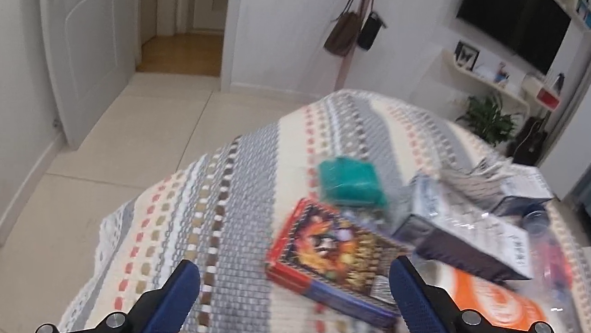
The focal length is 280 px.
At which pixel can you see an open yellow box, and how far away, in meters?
I don't see the open yellow box anywhere in the frame.
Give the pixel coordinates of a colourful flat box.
(337, 256)
